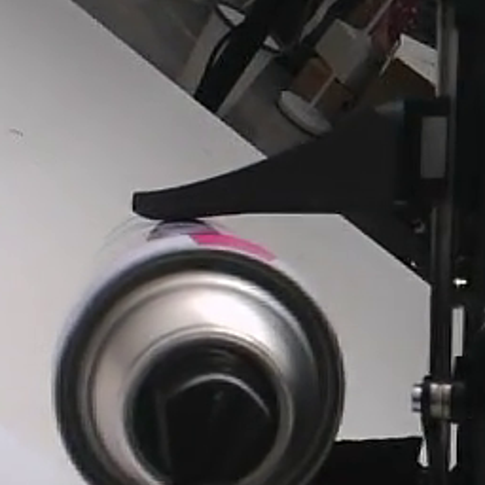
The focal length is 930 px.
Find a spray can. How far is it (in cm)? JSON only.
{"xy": [199, 372], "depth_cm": 18.1}
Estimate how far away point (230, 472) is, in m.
0.18
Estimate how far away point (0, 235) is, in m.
0.51
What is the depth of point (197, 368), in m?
0.18
